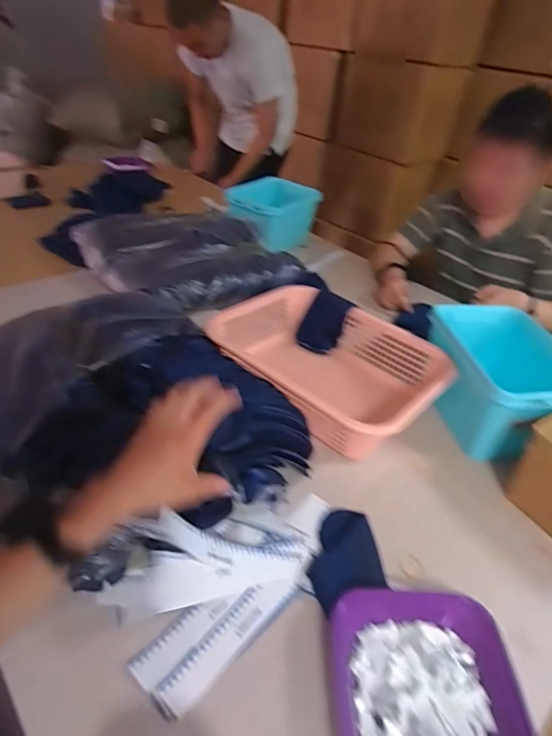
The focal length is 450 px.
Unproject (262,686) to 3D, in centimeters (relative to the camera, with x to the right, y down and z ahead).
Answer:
(-1.4, 33.3, 47.5)

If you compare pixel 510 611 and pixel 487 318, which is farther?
pixel 487 318

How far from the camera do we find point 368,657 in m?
0.490

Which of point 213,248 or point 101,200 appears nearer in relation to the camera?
point 213,248

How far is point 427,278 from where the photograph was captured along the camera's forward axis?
1.450m

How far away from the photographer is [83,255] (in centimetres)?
111.4

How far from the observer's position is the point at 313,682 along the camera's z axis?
1.589 feet

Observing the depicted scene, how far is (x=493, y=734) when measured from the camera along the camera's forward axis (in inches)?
17.57

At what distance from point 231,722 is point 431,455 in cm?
46.8

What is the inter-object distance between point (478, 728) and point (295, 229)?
1.205 meters

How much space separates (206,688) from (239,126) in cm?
224.7

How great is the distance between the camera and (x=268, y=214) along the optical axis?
1308 millimetres

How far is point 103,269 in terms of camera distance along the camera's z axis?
104.8cm

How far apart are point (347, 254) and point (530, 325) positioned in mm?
739

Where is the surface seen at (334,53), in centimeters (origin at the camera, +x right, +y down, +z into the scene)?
(30.2, -163.4, 236.4)

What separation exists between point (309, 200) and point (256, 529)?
105.9 centimetres

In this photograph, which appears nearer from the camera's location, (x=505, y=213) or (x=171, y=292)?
(x=171, y=292)

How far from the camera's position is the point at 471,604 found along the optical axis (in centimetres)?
51.6

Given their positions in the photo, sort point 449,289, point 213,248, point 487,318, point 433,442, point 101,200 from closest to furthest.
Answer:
point 433,442 < point 487,318 < point 213,248 < point 449,289 < point 101,200

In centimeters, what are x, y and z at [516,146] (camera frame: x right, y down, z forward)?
(63.0, -57.9, 118.7)

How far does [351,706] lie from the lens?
0.455 meters

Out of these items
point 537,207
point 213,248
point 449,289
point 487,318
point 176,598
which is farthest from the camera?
point 449,289

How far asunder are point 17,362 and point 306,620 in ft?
1.825
